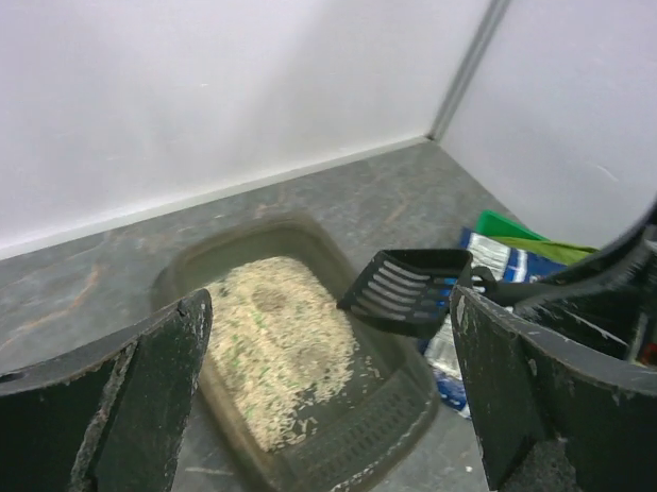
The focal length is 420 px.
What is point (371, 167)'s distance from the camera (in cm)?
87.4

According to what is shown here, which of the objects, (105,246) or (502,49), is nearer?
(105,246)

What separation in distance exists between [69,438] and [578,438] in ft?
0.291

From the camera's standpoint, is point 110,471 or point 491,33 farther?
point 491,33

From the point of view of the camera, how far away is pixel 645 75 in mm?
654

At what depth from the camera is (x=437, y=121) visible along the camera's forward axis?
0.999 metres

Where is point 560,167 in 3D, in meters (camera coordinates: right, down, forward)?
(0.459, -0.155, 0.809)

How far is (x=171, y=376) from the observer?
0.116 m

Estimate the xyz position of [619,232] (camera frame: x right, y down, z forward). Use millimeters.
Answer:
(542, -26, 759)

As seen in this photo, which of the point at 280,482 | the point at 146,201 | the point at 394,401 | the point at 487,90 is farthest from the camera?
the point at 487,90

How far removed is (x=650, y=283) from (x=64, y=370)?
0.903 ft

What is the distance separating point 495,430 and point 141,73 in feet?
1.893

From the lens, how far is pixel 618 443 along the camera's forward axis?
0.200 ft

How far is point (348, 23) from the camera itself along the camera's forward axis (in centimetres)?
65.9

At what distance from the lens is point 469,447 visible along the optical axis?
54.0 centimetres

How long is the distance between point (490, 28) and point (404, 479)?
825 mm

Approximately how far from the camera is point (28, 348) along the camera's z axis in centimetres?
50.3

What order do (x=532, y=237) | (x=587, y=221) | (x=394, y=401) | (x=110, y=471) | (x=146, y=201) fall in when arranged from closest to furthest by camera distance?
(x=110, y=471)
(x=394, y=401)
(x=146, y=201)
(x=532, y=237)
(x=587, y=221)

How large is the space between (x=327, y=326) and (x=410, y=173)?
0.432m

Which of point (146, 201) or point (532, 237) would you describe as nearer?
point (146, 201)

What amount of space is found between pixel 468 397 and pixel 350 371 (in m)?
0.456

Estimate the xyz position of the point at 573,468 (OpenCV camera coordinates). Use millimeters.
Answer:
(44, 40, 73)

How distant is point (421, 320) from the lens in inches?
14.24
